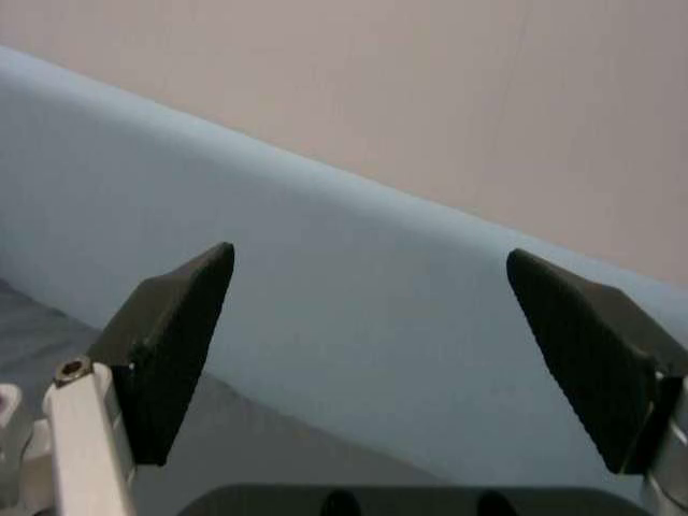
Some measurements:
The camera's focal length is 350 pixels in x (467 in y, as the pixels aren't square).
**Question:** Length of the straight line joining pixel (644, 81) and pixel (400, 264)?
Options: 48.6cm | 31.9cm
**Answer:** 48.6cm

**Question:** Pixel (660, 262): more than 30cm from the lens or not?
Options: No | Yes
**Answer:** Yes

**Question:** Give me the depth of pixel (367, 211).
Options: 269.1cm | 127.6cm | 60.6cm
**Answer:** 60.6cm

